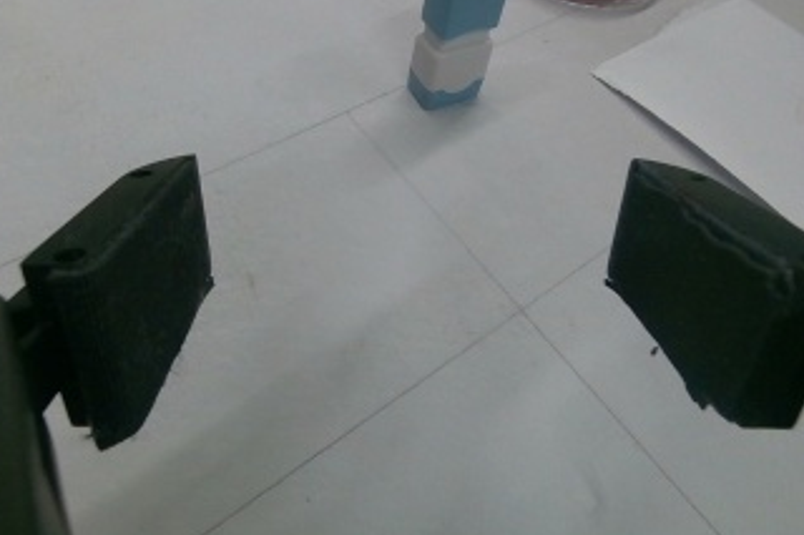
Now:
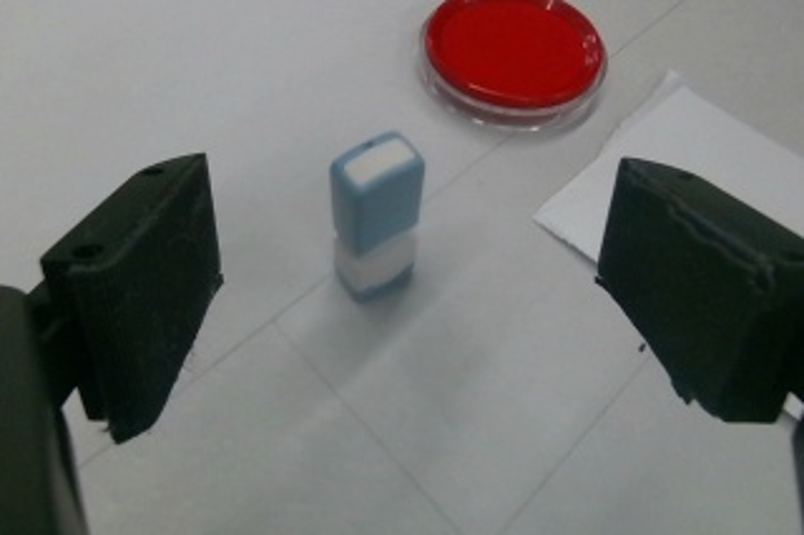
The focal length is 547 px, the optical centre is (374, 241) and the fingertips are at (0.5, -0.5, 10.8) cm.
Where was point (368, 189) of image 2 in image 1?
out of view
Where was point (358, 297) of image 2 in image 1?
[427, 104]
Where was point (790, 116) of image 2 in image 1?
out of view
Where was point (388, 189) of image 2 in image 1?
out of view
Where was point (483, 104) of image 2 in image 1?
out of view
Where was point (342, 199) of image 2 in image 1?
out of view
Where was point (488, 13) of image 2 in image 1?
out of view
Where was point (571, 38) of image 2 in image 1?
out of view
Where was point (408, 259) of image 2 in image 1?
[479, 73]
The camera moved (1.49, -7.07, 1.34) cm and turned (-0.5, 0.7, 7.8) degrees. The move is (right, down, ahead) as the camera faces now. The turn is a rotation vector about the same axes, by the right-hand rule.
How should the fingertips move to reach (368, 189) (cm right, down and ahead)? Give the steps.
Match in image 1: out of view, so can't triangulate
Depth: about 13.6 cm
Right of the camera = (x - centre x) * depth / focal length = (368 - 374) * 13.6 / 547 = -0.1 cm
Down from the camera = (y - centre y) * depth / focal length = (189 - 241) * 13.6 / 547 = -1.3 cm
Offset = (right, down, depth) - fingertips = (-0.1, -1.3, 13.6) - (0.5, -0.5, 10.8) = (-0.6, -0.8, 2.8) cm
Would closing now pinch that exact spot? no
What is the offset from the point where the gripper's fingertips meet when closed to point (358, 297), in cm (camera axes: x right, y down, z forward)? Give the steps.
Match in image 1: (427, 104)
Lens distortion: small
Corrected for the turn = (427, 104) rotated by (0.5, -0.7, -7.8) degrees = (401, 94)
Parallax in y = 94 - 297 = -203 px
Pixels from centre = 94 - 241 = -147 px
Depth = (focal length * move down - pixels from centre * move ahead) / parallax = (547 * (-7.07) - (-147) * 1.34) / (-203) = (-3867.29 - (-196.98)) / (-203) = -3670.31 / (-203) = 18.1 cm
Right of the camera = (x - centre x) * depth / focal length = (358 - 374) * 18.1 / 547 = -0.5 cm
Down from the camera = (y - centre y) * depth / focal length = (297 - 241) * 18.1 / 547 = 1.9 cm
Offset = (right, down, depth) - fingertips = (-0.5, 1.9, 18.1) - (0.5, -0.5, 10.8) = (-1.0, 2.4, 7.3) cm
Would closing now pinch that exact spot? no
